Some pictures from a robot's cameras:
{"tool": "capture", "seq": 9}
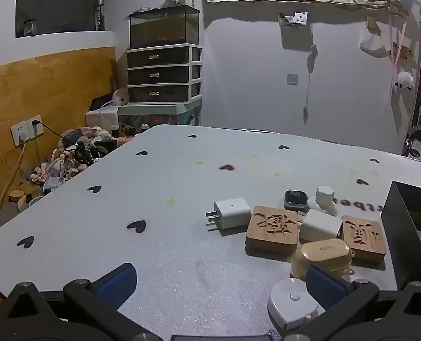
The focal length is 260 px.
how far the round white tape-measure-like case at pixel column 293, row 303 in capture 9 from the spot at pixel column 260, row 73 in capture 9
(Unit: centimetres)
around 119.1 cm
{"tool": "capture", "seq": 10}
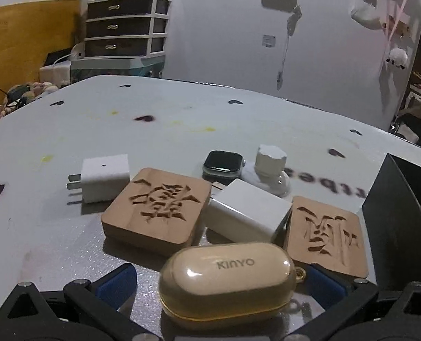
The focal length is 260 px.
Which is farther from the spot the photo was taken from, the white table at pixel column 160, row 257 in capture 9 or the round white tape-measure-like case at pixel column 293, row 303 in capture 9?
the white table
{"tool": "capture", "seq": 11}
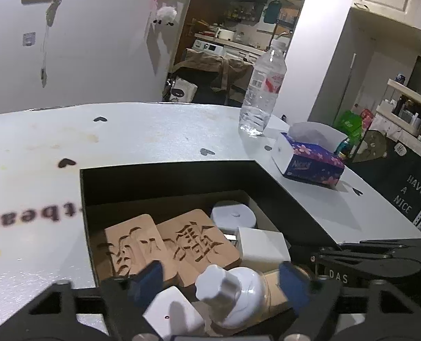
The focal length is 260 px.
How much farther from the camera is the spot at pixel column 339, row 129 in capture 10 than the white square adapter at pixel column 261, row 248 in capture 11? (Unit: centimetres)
22.7 cm
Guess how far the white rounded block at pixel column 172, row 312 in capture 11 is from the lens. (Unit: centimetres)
around 15.5 cm
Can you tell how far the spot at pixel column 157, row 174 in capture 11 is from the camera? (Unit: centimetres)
around 25.1 cm
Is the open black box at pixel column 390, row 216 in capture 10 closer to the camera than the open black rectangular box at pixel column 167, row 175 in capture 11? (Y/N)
Y
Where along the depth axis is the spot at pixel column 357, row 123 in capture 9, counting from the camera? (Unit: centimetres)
around 114.1 cm
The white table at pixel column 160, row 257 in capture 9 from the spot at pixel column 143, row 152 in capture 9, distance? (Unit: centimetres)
around 36.8 cm
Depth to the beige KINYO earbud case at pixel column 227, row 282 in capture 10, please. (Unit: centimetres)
around 11.0 cm
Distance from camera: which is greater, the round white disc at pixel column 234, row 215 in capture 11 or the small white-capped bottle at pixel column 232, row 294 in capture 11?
the round white disc
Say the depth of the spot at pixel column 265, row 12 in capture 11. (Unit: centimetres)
around 252.1 cm
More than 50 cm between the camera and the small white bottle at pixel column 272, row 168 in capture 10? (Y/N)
N
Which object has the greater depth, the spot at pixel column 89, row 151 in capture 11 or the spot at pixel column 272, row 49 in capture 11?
the spot at pixel column 272, row 49 in capture 11
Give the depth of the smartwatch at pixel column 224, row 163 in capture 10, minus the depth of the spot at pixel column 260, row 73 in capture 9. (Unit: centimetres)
-96.0 cm
